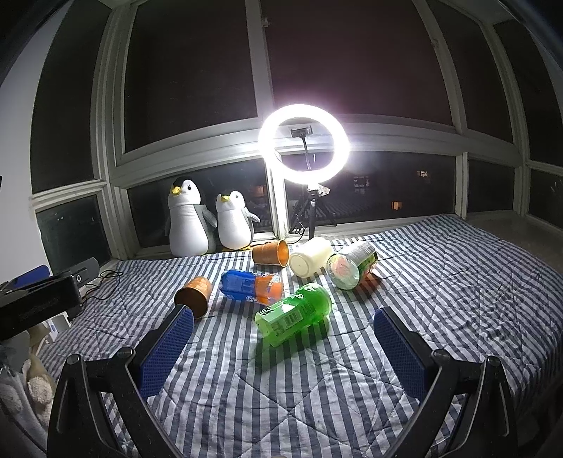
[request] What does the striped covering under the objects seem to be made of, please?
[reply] It seems to be made of quilted fabric.
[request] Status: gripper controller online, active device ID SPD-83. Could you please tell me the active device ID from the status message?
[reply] The active device ID is SPD-83.
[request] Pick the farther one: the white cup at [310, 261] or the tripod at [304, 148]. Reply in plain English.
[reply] Of the two, the white cup at [310, 261] and the tripod at [304, 148], the farther is the tripod.
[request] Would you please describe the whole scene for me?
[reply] Several cups and bottles lie on a striped, quilted cover in front of large windows, and it looks dark outside. Two penguin figures stand near the windows beside a glowing ring light on a stand. Parts of a gripper with dark blue pads are visible in the foreground.
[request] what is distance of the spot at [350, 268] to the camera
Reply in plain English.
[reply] The range from the camera to the spot at [350, 268] is 42.7 centimeters.
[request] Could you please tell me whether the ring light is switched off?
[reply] No, it's on.
